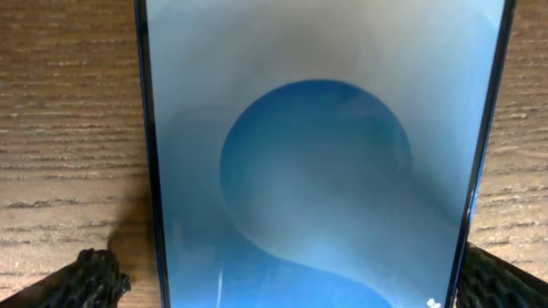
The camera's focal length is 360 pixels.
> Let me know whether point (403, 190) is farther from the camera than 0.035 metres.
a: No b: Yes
b: Yes
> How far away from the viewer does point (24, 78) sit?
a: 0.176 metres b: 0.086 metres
b: 0.086 metres
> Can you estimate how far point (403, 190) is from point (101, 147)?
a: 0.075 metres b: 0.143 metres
a: 0.075 metres
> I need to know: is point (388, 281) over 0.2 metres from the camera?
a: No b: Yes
a: No
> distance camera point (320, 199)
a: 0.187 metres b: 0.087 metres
b: 0.087 metres
